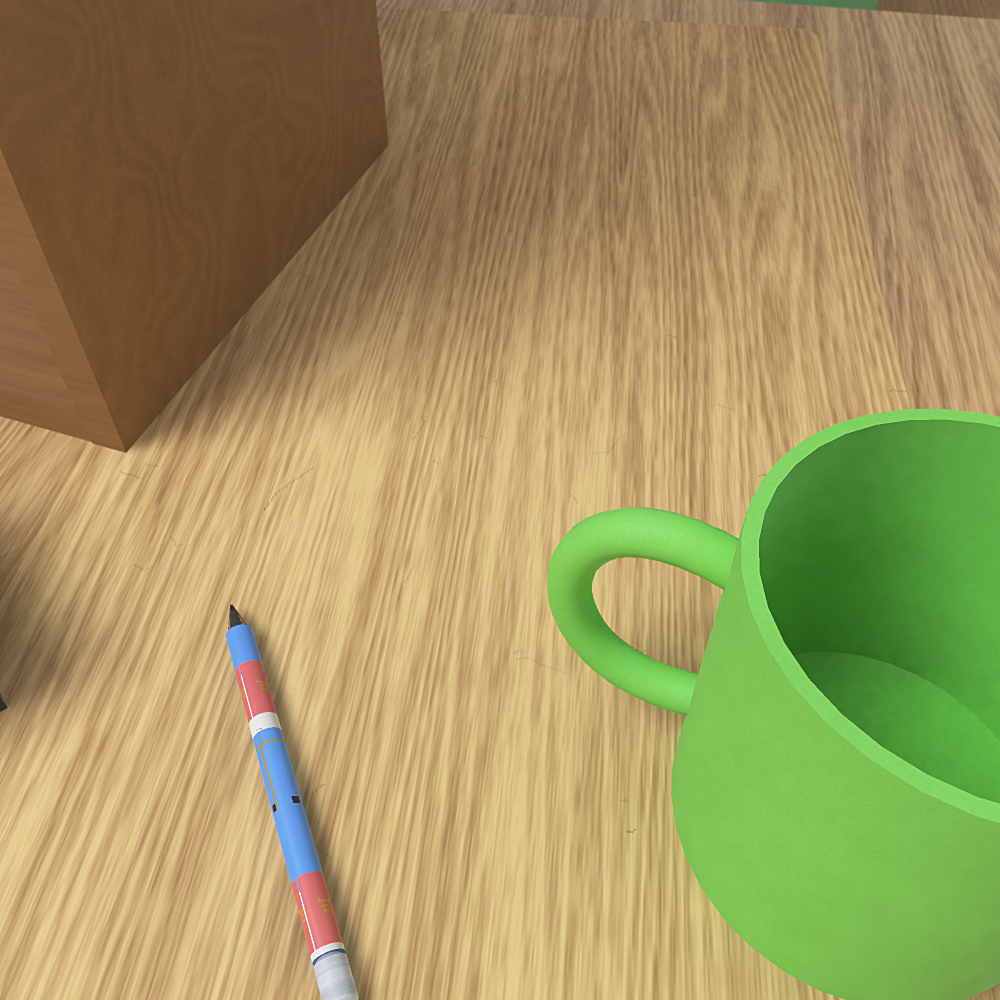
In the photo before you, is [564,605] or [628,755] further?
[628,755]

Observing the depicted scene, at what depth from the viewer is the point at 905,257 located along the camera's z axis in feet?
1.221

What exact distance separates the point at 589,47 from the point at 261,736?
1.326 ft

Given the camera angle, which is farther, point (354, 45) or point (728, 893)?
point (354, 45)

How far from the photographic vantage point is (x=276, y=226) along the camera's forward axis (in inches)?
13.89

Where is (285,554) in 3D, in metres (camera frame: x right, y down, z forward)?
(-0.061, 0.016, 0.274)

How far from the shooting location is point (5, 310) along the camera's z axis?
12.91 inches

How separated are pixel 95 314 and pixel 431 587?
0.400 ft

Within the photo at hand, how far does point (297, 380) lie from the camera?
1.062ft

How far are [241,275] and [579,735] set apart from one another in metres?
0.203

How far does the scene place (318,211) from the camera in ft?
1.249

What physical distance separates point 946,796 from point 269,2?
30.3cm

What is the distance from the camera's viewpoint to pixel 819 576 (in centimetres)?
22.2

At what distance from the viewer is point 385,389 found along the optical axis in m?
0.321

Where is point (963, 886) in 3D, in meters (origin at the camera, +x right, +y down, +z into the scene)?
(0.072, 0.060, 0.149)

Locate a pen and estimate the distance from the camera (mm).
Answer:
[290, 817], 216 mm

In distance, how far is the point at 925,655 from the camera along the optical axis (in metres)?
0.238

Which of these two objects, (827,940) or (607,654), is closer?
(827,940)
